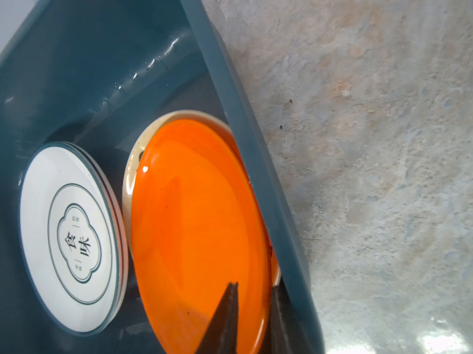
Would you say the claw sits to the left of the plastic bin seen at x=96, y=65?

no

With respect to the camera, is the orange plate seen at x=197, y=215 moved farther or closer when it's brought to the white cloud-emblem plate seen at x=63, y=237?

farther

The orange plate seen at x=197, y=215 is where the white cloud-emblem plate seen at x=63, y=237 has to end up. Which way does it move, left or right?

right

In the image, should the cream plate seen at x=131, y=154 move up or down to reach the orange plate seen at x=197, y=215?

down

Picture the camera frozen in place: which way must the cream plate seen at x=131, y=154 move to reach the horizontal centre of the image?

right

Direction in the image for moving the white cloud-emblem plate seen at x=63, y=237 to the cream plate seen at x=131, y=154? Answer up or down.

up

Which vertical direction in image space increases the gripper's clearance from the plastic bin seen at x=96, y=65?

down

